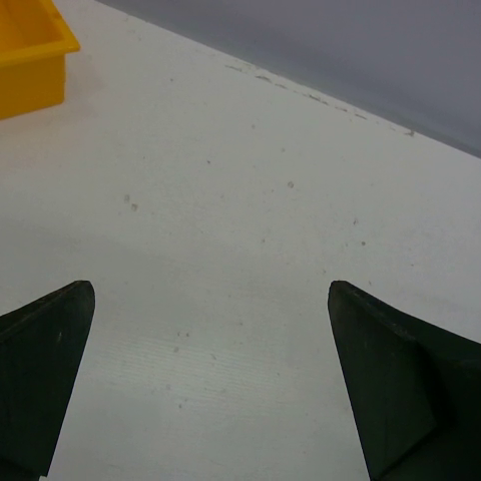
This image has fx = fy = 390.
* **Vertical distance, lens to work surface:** 34.3 cm
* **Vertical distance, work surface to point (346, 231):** 0.0 cm
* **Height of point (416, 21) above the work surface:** 11.1 cm
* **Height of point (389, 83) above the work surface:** 2.5 cm
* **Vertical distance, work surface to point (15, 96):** 2.5 cm
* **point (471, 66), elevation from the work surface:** 9.3 cm
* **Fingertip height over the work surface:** 20.3 cm
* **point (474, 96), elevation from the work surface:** 5.9 cm
